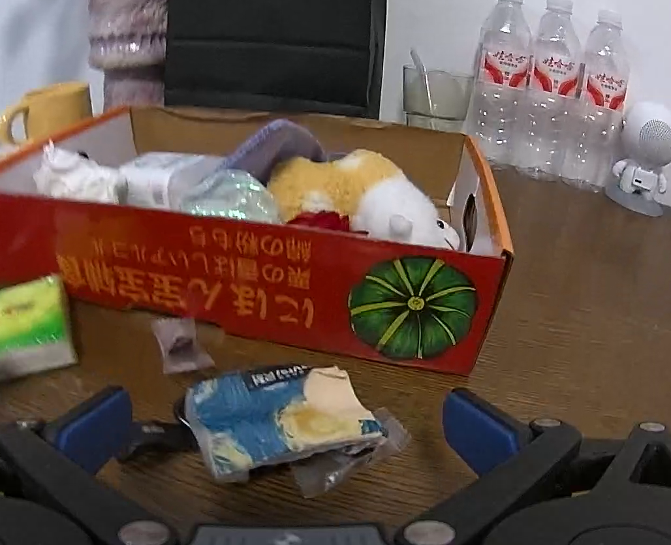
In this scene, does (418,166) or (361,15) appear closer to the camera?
(418,166)

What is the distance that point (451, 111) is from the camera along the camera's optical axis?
543mm

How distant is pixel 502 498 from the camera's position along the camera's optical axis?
0.065 m

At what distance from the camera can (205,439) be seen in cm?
16.4

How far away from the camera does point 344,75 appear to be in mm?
499

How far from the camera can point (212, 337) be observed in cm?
25.4

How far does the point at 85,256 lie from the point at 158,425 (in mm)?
116

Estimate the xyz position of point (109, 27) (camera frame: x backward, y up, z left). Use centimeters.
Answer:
(-52.2, 32.0, 28.4)

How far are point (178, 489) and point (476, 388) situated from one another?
15.1 cm

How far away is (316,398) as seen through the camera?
0.180 meters

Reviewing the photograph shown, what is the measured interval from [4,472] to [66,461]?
16 mm

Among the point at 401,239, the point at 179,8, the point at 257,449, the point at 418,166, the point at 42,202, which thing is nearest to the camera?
the point at 257,449

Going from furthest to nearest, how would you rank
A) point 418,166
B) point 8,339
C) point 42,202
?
point 418,166, point 42,202, point 8,339

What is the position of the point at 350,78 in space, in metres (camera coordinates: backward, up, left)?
(-0.499, 0.210, -0.020)

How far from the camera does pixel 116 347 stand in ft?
0.781

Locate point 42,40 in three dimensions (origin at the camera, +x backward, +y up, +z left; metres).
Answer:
(-0.690, 0.427, 0.521)

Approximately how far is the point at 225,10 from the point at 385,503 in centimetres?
53.1

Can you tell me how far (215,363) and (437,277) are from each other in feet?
0.381

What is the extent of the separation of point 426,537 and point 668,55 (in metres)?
0.675

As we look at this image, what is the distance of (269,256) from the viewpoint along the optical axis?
22.3 centimetres

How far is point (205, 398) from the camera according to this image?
17.6 centimetres

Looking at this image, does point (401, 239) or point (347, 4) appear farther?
point (347, 4)

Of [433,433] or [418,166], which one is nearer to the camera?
[433,433]
